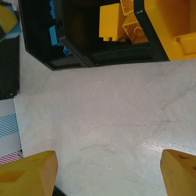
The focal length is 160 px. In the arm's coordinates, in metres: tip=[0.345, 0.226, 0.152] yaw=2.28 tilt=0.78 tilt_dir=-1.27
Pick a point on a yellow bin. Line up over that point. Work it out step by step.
Yellow bin: pixel (169, 36)
Going straight down, the gripper lands at: (185, 111)
Error right in the picture ≈ -0.001 m
Error up in the picture ≈ 0.079 m
Picture right, in the arm's axes = (cos(yaw), sin(yaw)) = (cos(2.28), sin(2.28)) = (-0.651, 0.759)
Picture up, in the arm's axes = (-sin(yaw), cos(yaw)) = (-0.759, -0.651)
Move = error right · picture right + error up · picture up = -0.001 · (-0.651, 0.759) + 0.079 · (-0.759, -0.651) = (-0.059, -0.052) m
Goal = tip + move = (0.345, 0.226) + (-0.059, -0.052) = (0.286, 0.174) m
Length of the move = √((-0.059)² + (-0.052)²) = 0.079 m
Lined up already (within 0.02 m)? 0.079 ≥ 0.02, so no
